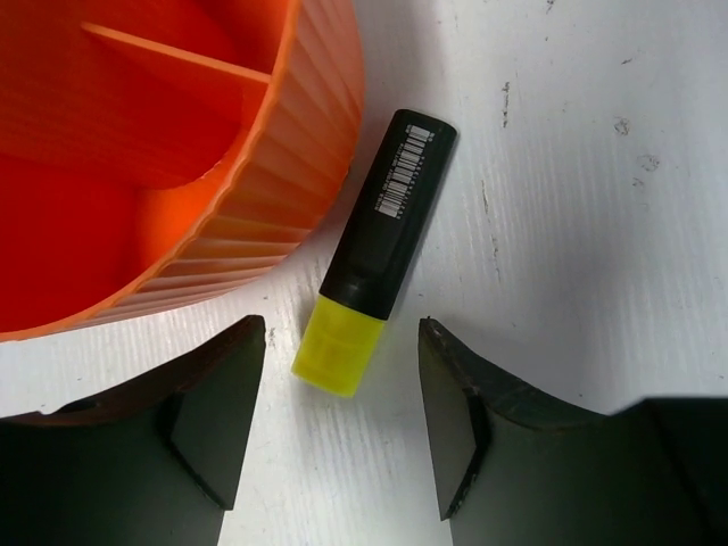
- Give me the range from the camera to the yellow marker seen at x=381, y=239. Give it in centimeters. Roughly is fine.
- 16 centimeters
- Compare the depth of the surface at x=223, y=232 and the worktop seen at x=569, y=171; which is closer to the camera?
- The surface at x=223, y=232
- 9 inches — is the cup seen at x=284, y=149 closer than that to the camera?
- Yes
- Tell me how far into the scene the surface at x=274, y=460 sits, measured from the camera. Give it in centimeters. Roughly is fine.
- 19 centimeters
